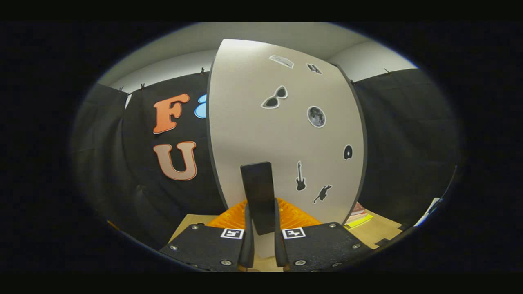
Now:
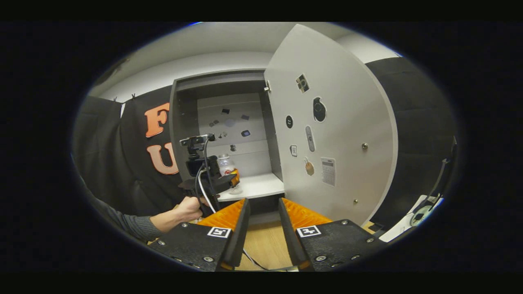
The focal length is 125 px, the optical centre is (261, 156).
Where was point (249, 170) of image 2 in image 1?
hidden
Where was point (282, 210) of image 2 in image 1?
on the gripper
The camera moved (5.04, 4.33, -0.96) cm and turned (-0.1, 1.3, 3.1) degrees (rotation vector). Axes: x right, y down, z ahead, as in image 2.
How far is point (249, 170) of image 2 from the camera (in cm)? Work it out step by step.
In image 1: hidden, so can't triangulate
Depth ≈ 82.7 cm
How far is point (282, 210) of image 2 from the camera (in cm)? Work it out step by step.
In image 1: it moves with the camera, so can't triangulate
Depth ≈ 11.6 cm
